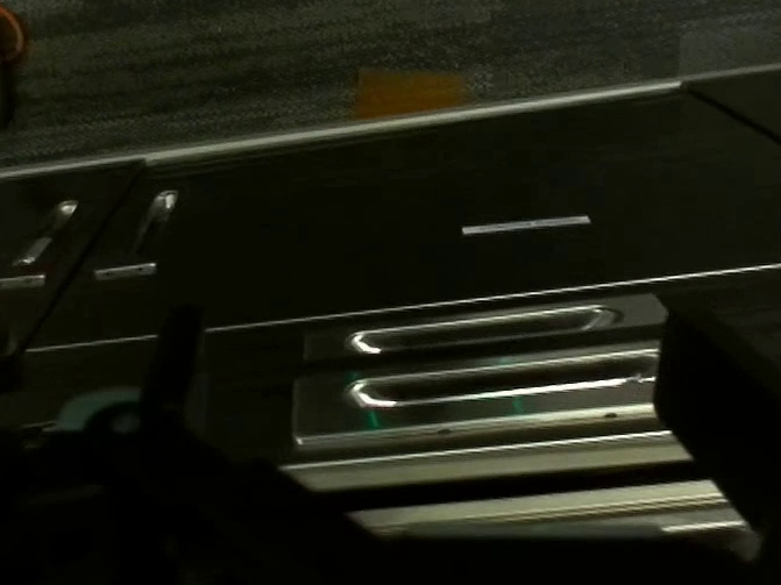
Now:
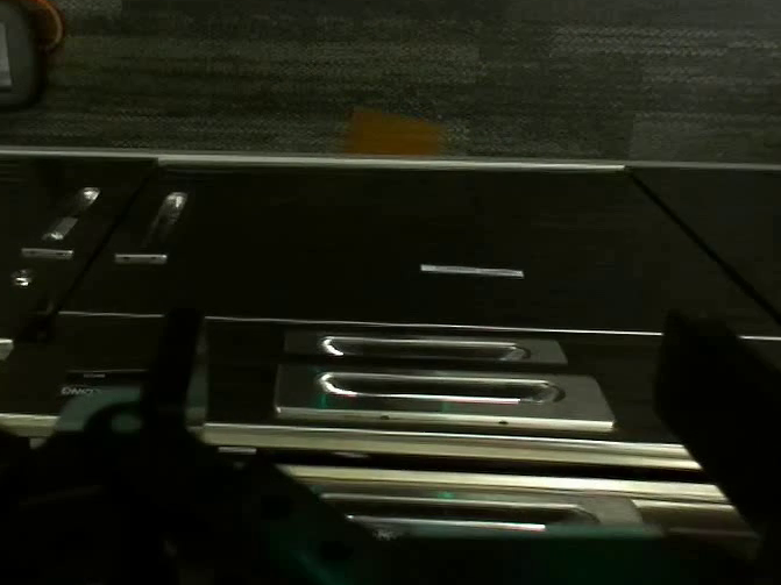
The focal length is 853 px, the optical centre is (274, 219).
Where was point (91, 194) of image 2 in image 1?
[68, 208]
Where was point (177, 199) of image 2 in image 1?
[167, 199]
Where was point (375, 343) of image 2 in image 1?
[419, 331]
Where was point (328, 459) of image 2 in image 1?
[380, 499]
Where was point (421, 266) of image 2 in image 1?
[463, 230]
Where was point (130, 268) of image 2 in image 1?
[114, 284]
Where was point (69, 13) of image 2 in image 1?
[27, 16]
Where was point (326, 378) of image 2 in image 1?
[359, 388]
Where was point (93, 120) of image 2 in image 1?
[73, 130]
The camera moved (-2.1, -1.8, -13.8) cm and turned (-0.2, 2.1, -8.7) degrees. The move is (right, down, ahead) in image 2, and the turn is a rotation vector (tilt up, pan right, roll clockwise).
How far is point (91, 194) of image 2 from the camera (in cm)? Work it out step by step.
In image 1: (68, 208)
Lens distortion: small
With the camera's turn undone = (68, 208) rotated by (0.2, -2.1, 8.7) degrees = (39, 171)
Shift in x = 39 − 91 = -52 px
Pixels from centre = 39 − 274 = -235 px
Depth = (focal length × move right − pixels from centre × move ahead) / shift = (853 × (-2.1) − (-235) × (-13.8)) / (-52) = (-1791.3 − 3243) / (-52) = -5034.3 / (-52) = 96.8 cm
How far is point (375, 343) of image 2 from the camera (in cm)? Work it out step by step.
In image 1: (419, 331)
Lens distortion: small
With the camera's turn undone = (419, 331) rotated by (0.2, -2.1, 8.7) degrees = (369, 346)
Shift in x = 369 − 375 = -6 px, too small to triangulate
Depth by eye ≈ 63.3 cm
